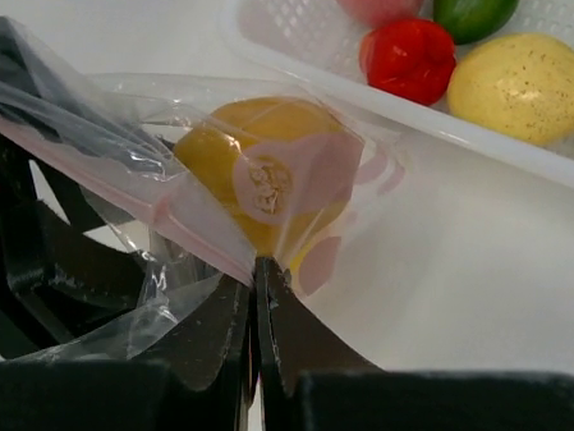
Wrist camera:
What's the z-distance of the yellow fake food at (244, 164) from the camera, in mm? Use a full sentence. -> The distance from the camera to the yellow fake food at (244, 164) is 168 millimeters.
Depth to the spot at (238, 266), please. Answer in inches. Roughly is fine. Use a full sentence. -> The spot at (238, 266) has a depth from the camera of 5 inches.
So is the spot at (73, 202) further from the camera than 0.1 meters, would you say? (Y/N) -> Y.
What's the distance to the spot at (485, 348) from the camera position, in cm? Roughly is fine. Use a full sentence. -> Along the camera's viewing axis, the spot at (485, 348) is 33 centimeters out.
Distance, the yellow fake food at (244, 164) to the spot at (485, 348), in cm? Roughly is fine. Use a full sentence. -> The actual distance between the yellow fake food at (244, 164) and the spot at (485, 348) is close to 24 centimeters.
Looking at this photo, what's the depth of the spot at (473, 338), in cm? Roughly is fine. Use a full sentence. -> Seen from the camera, the spot at (473, 338) lies at a depth of 33 centimeters.
